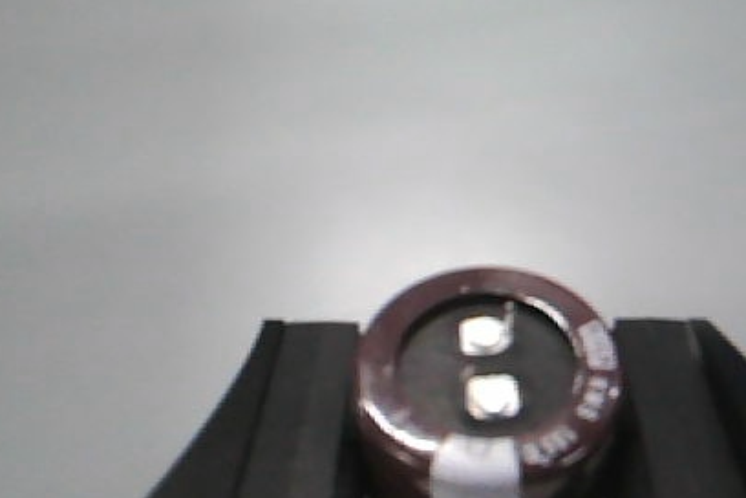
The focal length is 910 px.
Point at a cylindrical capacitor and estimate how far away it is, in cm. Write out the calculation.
Position in the image: (489, 400)
Edges: (364, 438), (609, 438)
Size in pixels = 609 − 364 = 245 px
Physical size ≈ 2.9 cm
Depth = focal length × physical size / size in pixels = 910 × 2.9 / 245 = 10.8 cm
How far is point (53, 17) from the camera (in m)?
1.627
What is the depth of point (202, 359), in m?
1.224
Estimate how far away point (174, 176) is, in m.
1.406
